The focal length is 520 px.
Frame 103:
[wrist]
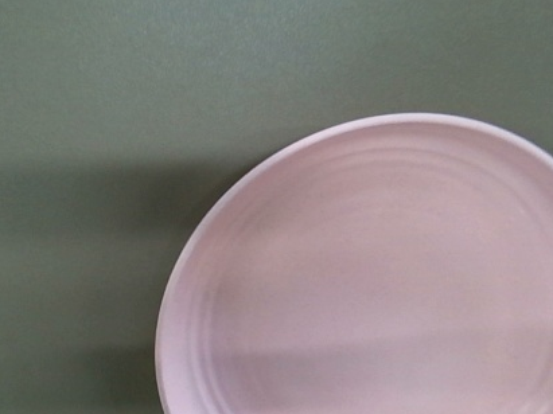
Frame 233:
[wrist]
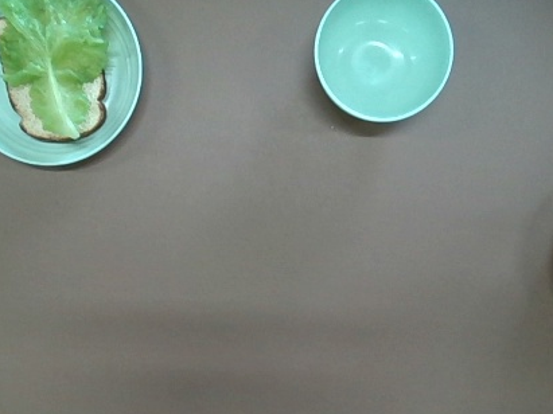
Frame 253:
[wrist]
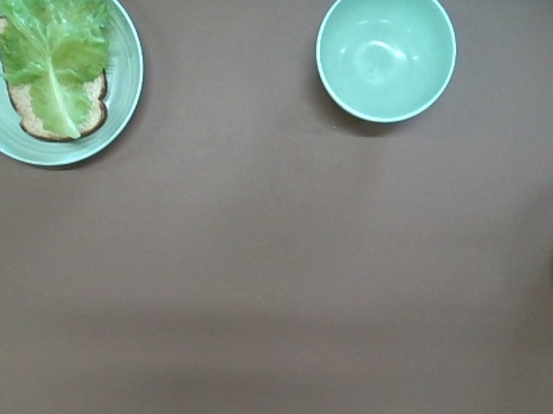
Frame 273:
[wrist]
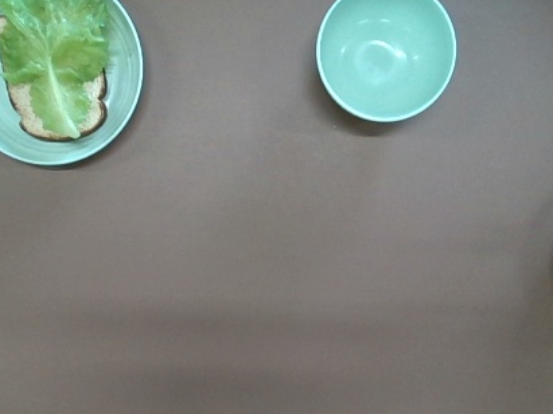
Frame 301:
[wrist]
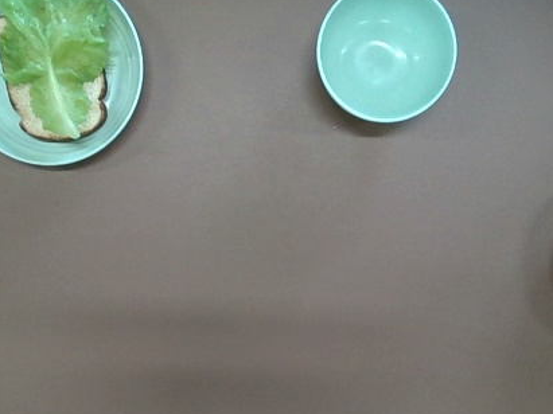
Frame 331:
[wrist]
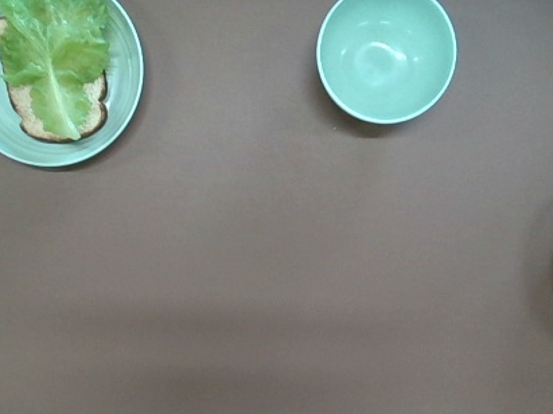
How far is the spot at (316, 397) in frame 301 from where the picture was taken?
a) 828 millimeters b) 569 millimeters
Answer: b
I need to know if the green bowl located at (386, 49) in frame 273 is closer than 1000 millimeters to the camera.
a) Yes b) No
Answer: a
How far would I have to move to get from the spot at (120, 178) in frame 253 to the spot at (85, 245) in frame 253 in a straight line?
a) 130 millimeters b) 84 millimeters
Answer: b
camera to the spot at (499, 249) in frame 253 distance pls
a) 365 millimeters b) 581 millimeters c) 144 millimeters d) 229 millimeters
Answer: b
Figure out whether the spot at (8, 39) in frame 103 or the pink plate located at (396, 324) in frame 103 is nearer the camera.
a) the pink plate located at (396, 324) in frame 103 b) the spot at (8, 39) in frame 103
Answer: b
